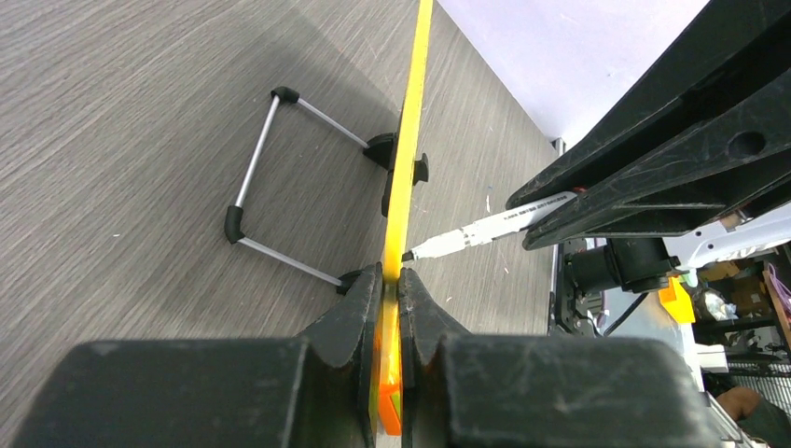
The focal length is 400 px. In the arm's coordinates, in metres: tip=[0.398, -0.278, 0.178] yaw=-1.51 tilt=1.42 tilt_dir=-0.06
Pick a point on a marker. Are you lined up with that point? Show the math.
Marker: at (506, 223)
Where the gripper would land if lowered straight down: (234, 348)
Error right in the picture ~ 0.037 m
Error up in the picture ~ 0.023 m
Picture right, in the arm's axes = (cos(yaw), sin(yaw)) = (cos(-1.51), sin(-1.51)) = (0.061, -0.998)
Picture up, in the arm's axes = (-sin(yaw), cos(yaw)) = (0.998, 0.061)
Move = error right * picture right + error up * picture up = 0.037 * (0.061, -0.998) + 0.023 * (0.998, 0.061) = (0.025, -0.036) m
New position = tip + move = (0.398, -0.278) + (0.025, -0.036) = (0.423, -0.314) m
Distance to move = sqrt(0.025**2 + (-0.036)**2) = 0.044 m
Lined up (within 0.02 m)? 0.044 >= 0.02, so no
